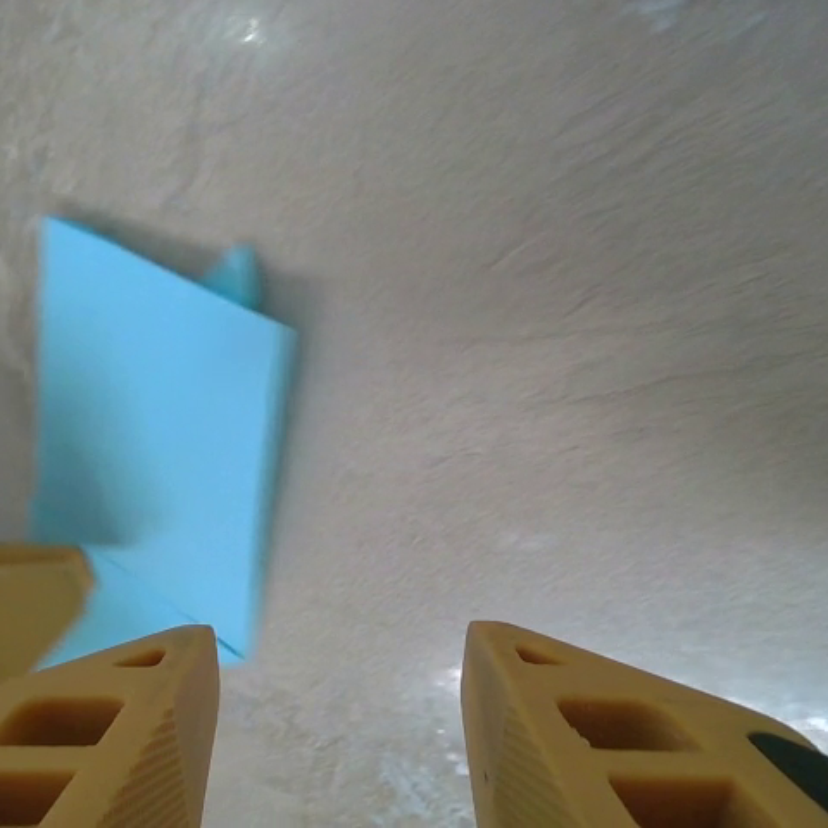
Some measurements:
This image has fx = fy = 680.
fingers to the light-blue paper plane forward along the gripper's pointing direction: 10 cm.
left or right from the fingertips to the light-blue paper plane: Left.
